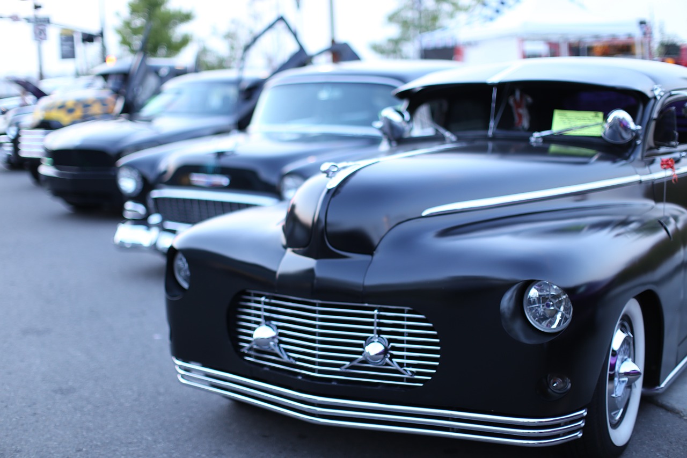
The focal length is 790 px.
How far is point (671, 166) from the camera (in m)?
3.713
